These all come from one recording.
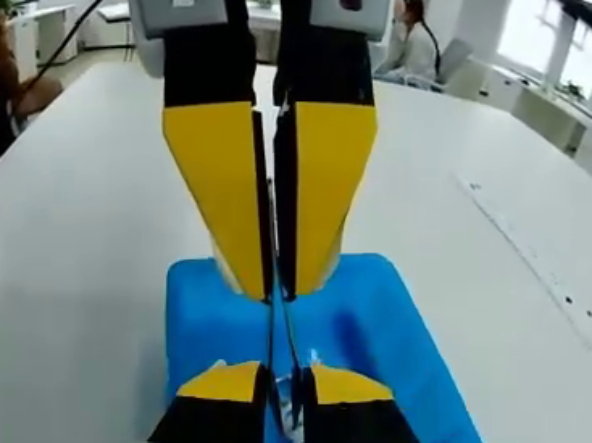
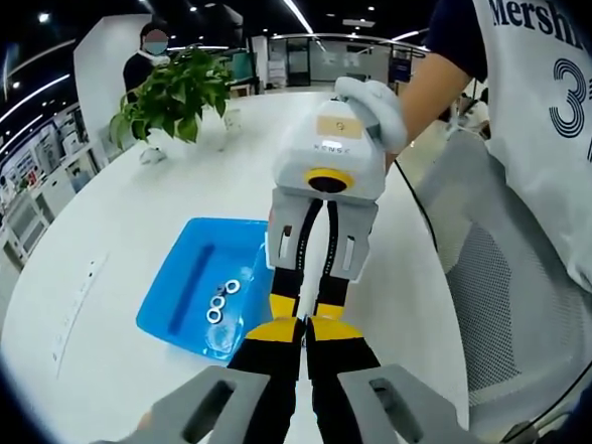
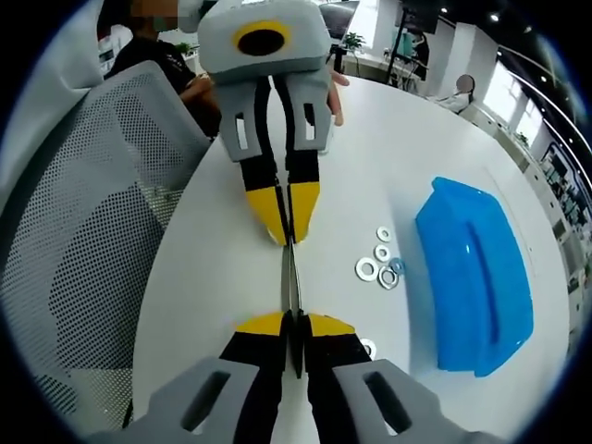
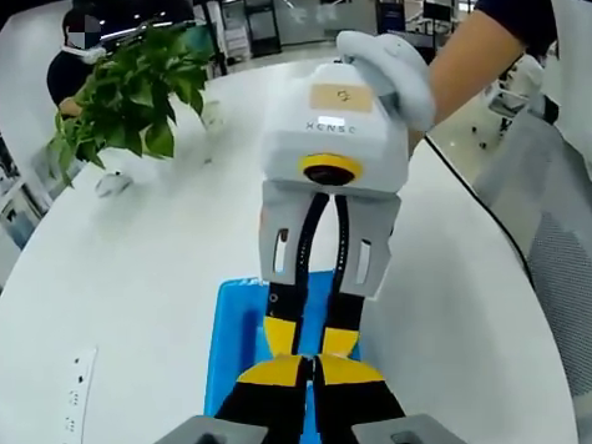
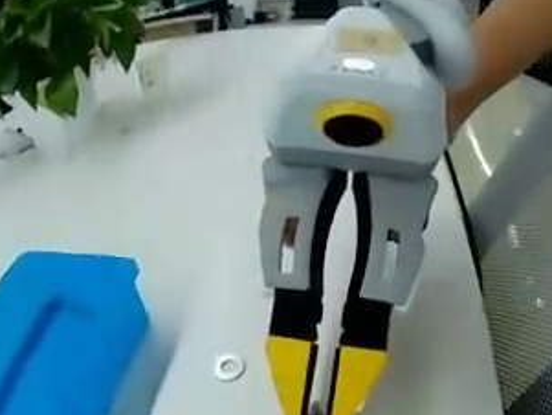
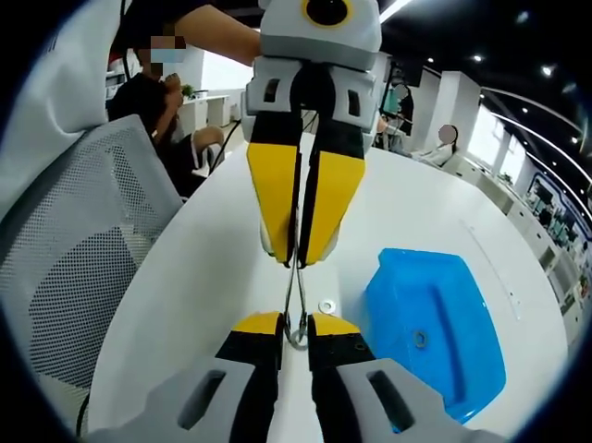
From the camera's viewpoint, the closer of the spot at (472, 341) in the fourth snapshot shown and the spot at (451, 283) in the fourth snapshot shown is the spot at (472, 341) in the fourth snapshot shown.
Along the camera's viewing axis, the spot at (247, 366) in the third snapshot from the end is 0.224 meters out.
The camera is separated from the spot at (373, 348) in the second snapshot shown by 0.181 meters.
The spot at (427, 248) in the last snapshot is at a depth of 0.253 meters.
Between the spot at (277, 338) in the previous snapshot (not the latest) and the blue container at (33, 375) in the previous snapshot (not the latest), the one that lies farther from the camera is the blue container at (33, 375) in the previous snapshot (not the latest).
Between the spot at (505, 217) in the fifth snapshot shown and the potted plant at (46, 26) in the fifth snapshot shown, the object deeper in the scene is the potted plant at (46, 26) in the fifth snapshot shown.
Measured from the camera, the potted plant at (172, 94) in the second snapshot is 0.373 meters away.
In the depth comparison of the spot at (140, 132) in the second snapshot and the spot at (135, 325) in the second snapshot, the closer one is the spot at (135, 325) in the second snapshot.
